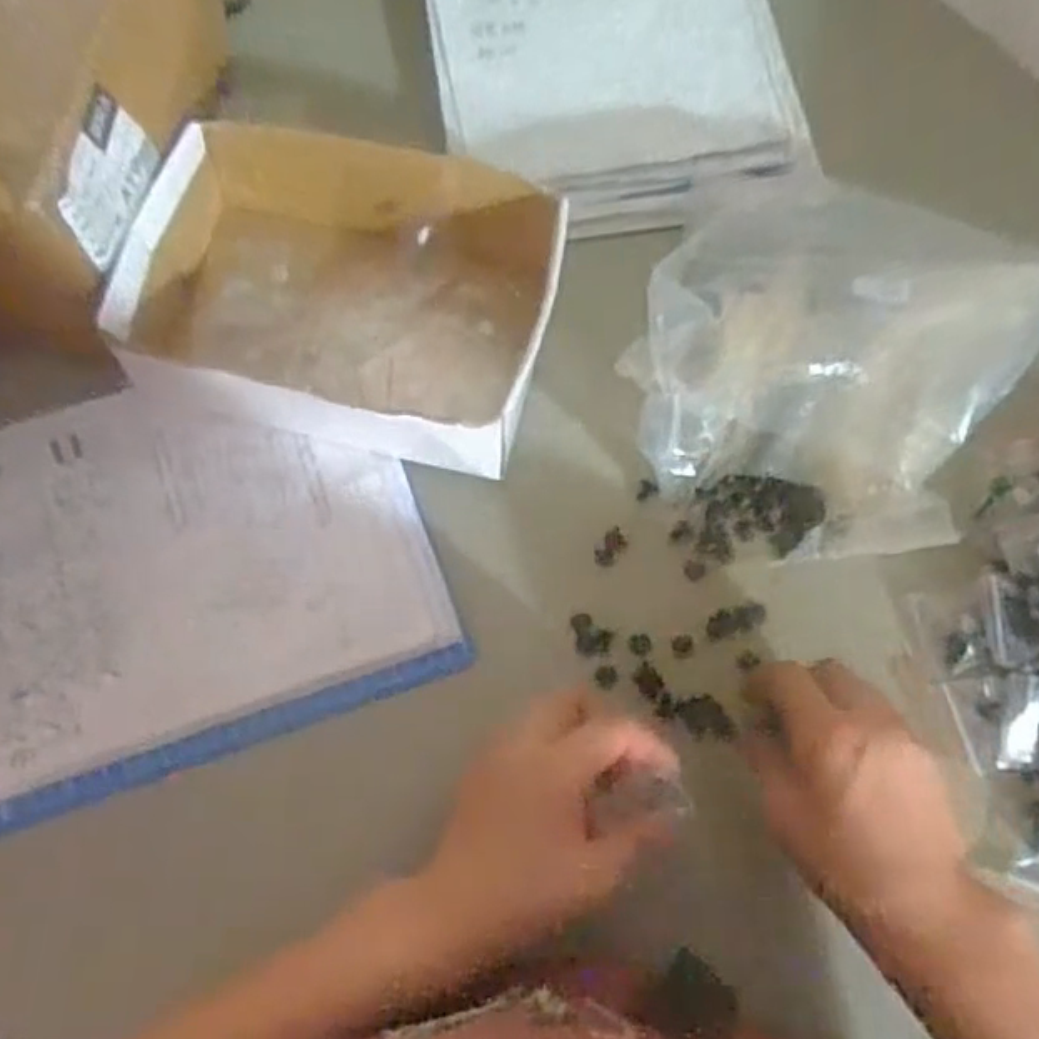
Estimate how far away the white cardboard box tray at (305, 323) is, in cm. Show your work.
Endpoints: (127, 231), (542, 341)
Actual span: about 24.8 cm
Span in the image = sqrt((542 - 127)^2 + (341 - 231)^2) = 429 px
Focal length: about 930 px
Depth = focal length * actual span / span in the image = 930 * 24.8 / 429 = 53.8 cm
